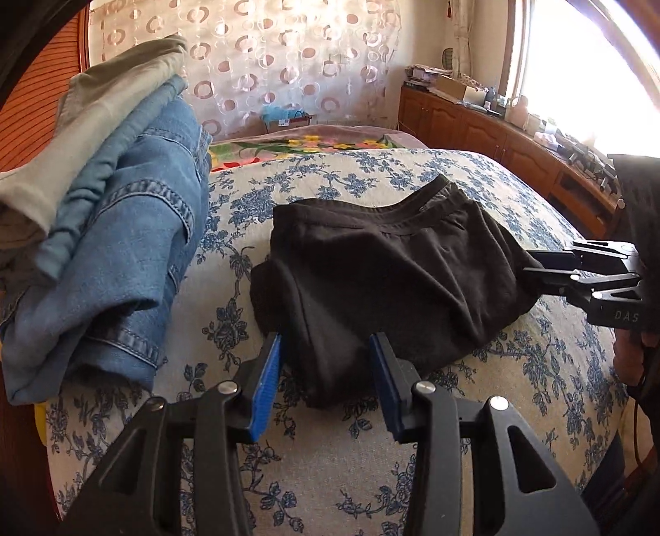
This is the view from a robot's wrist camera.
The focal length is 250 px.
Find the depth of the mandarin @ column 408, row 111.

Not in view.

Not the pixel distance, the real one: how far is point column 213, row 95 from point column 399, row 123?

Around 156.5cm.

Where in the image do you see a bed, and how far from the camera (in cm)?

column 330, row 474, 9.6cm

Range to point column 373, row 61?

Around 143.2cm.

